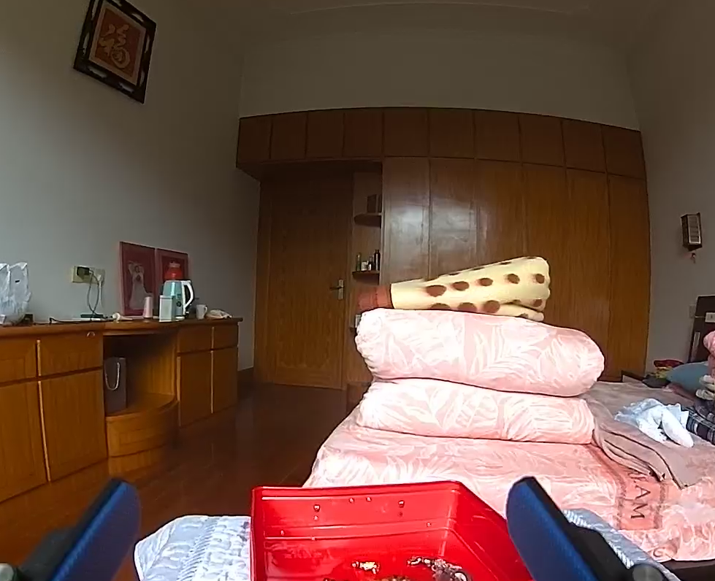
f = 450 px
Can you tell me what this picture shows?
It shows a bedroom with rolled pink bedding and a spotted yellow blanket stacked on a bed, wooden cabinets and wardrobes around the walls, and a red container in front between two gripper jaws.

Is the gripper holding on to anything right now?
The gripper's two blue-tipped jaws are open on either side of a red container, and nothing is clearly gripped between them.

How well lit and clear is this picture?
The room is rather dim with soft light, but most things are reasonably clear, with some wide-angle distortion.

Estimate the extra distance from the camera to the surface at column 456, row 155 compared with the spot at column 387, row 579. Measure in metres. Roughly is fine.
around 3.3 meters

